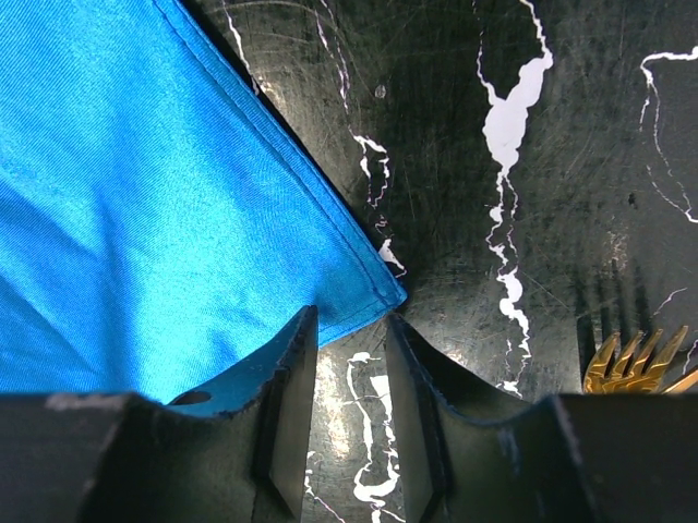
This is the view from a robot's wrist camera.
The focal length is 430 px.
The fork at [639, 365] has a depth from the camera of 14.2 cm.
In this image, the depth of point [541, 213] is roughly 12.1 cm.
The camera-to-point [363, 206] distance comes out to 12.9 cm.
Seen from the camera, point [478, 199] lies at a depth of 12.2 cm.
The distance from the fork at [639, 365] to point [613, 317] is 2.2 cm.
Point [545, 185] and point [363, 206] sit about 5.1 cm from each other.
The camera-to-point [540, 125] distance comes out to 10.9 cm.
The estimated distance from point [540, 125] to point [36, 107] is 14.4 cm.
